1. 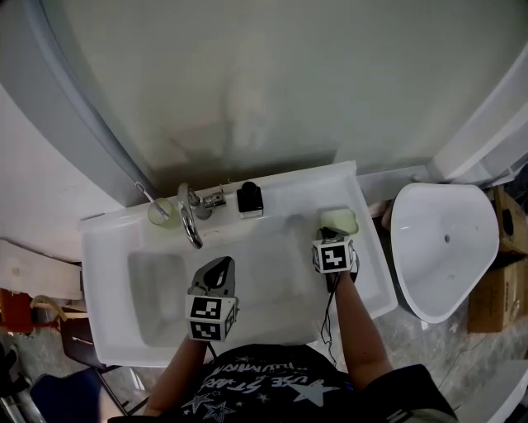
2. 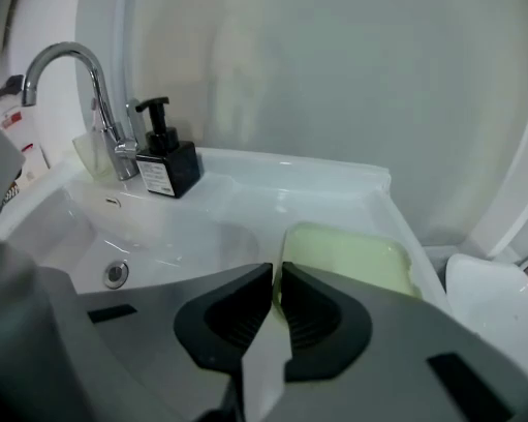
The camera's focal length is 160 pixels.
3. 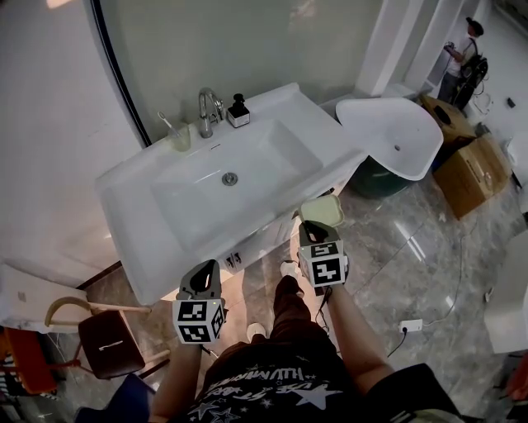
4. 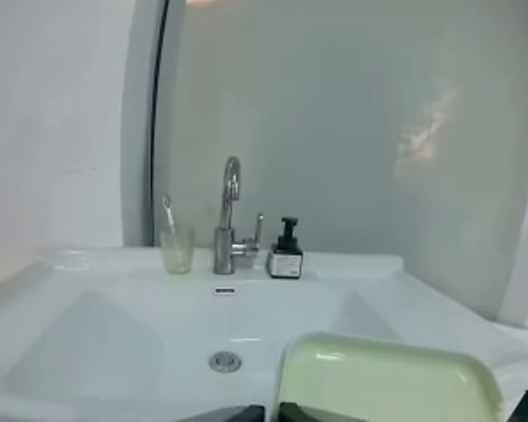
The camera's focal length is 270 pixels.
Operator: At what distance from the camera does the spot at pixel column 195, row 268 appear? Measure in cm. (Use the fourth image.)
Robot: ~62 cm
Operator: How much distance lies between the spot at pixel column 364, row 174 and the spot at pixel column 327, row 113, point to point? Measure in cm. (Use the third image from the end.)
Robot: ~17 cm
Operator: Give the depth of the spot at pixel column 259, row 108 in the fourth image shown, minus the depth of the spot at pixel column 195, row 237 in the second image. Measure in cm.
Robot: 58 cm
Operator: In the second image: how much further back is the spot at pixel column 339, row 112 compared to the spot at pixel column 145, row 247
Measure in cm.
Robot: ~7 cm
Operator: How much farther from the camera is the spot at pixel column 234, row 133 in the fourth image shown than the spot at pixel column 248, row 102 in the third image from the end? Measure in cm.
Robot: 48 cm
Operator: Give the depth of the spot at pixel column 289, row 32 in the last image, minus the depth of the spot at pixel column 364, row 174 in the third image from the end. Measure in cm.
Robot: 55 cm
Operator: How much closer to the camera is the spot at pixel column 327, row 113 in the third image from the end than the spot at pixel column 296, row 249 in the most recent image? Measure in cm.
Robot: 32 cm
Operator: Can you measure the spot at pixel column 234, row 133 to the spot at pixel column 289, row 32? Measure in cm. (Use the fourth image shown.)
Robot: ~36 cm
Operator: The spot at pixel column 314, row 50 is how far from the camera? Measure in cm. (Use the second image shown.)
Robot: ~21 cm
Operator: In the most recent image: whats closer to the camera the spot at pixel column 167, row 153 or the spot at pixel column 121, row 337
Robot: the spot at pixel column 121, row 337
